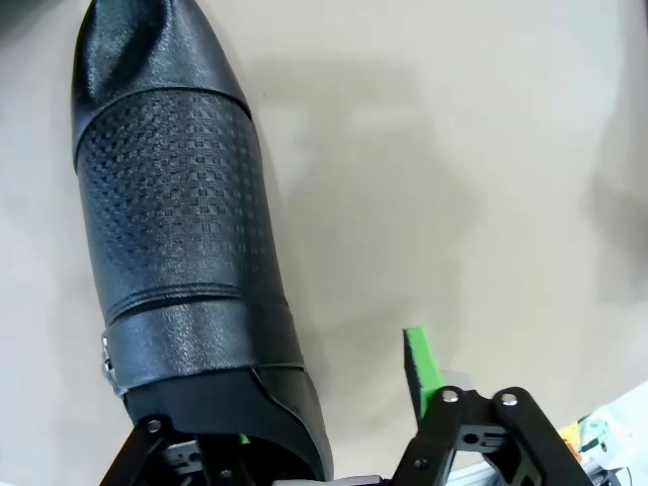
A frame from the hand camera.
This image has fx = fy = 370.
Give me the range from the camera to the spot at pixel (240, 26). Use metres. Digits only.
Answer: 0.146
Give me the range from the camera to the spot at pixel (212, 89). Use metres. Digits only.
Answer: 0.123
Give me the range from the camera to the spot at pixel (359, 313). Use metres. Digits only.
Answer: 0.199
Give me the range from the camera to the spot at pixel (560, 337). Use metres. Digits only.
Answer: 0.221
Give me the range from the camera to the spot at pixel (573, 234). Use metres. Digits only.
Answer: 0.194
